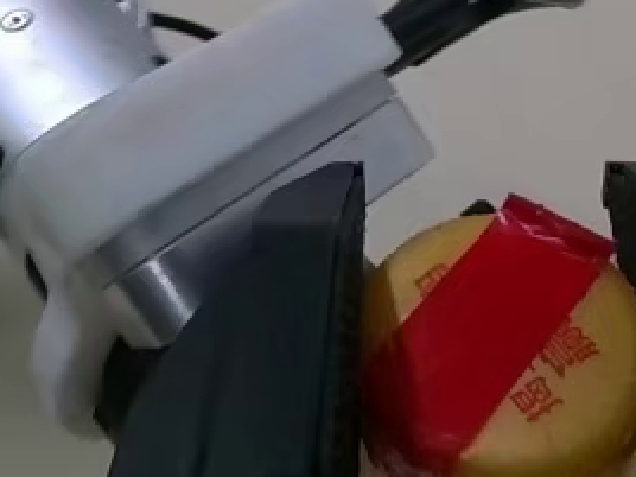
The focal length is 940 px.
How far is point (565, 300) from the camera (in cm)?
8.8
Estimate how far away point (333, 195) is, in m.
0.08
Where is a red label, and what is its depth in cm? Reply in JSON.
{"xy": [494, 314], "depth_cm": 8.7}
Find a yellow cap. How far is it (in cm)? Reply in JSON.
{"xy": [549, 475], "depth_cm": 7.9}
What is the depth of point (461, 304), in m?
0.09
